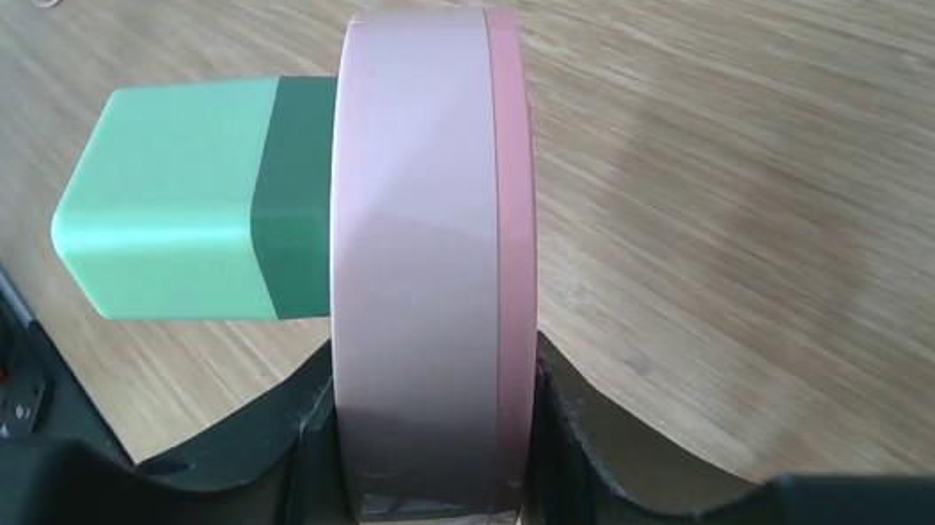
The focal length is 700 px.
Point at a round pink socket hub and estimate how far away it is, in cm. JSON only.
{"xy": [432, 254], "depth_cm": 9.2}
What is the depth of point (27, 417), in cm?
52.1
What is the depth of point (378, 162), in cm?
9.4
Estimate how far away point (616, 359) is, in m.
0.25
